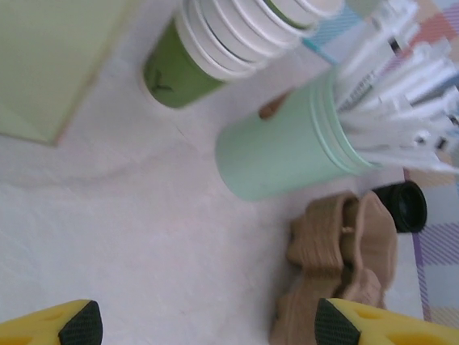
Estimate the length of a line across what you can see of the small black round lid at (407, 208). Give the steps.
Physical size ≈ 9.5 cm
Opposite edges: (392, 184), (421, 230)
Size in pixels = √((421 − 392)² + (230 − 184)²) = 54 px
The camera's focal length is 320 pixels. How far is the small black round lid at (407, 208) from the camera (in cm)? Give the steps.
Distance from the camera = focal length × physical size ÷ size in pixels = 320 × 9.5 ÷ 54 = 56.3 cm
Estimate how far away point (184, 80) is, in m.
0.294
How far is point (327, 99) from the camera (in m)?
0.266
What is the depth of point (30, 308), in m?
0.239
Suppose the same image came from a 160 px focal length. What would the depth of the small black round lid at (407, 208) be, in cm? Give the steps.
Distance from the camera = focal length × physical size ÷ size in pixels = 160 × 9.5 ÷ 54 = 28.1 cm
